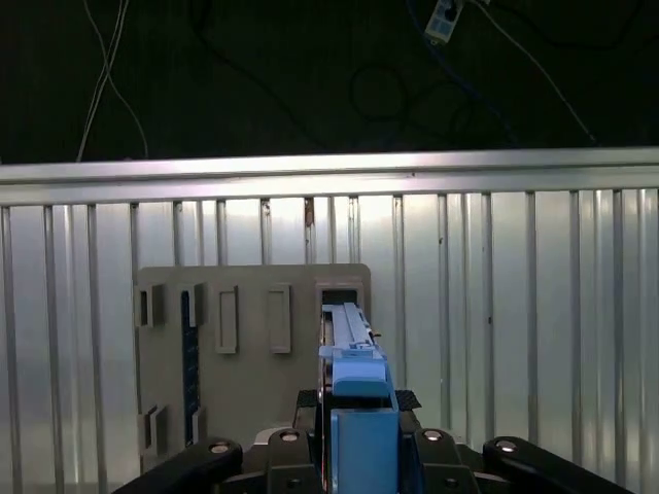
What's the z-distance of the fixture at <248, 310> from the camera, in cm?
36.2
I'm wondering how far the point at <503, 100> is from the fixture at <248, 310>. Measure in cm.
113.9
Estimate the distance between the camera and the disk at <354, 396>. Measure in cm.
12.5
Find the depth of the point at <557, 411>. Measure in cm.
36.9
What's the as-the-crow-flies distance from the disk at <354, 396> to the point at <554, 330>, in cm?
31.5
